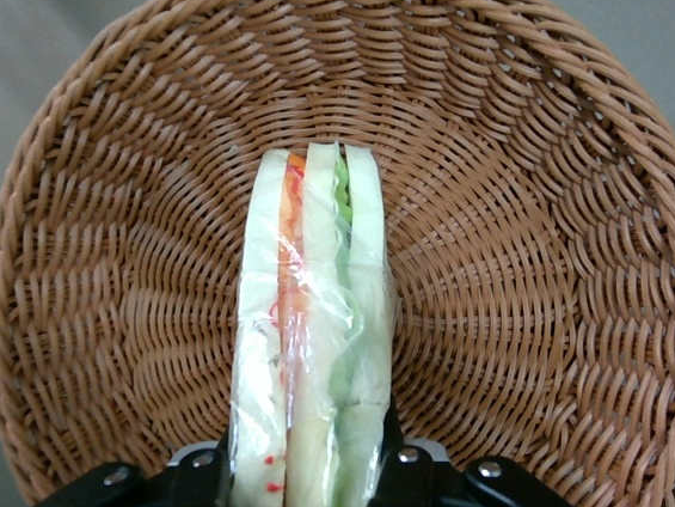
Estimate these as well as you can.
<question>Tell me how far into the scene the surface at (x=22, y=28) sits, measured from the camera.</question>
<answer>Somewhere near 255 mm.</answer>
<question>farther from camera: the surface at (x=380, y=93) than the surface at (x=353, y=303)?</question>
<answer>Yes.</answer>
<question>Distance of the surface at (x=281, y=356) from the lens?</question>
<answer>135 mm or so.</answer>
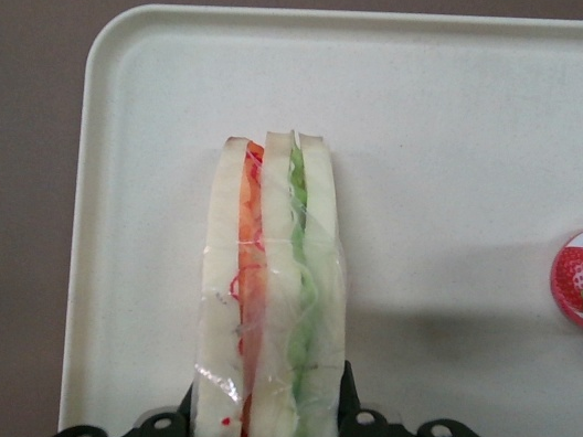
<question>Tell me how far into the scene the surface at (x=553, y=424) sits, measured from the camera.</question>
<answer>Somewhere near 196 mm.</answer>
<question>Distance of the surface at (x=181, y=155) from the lens?</question>
<answer>218 mm or so.</answer>
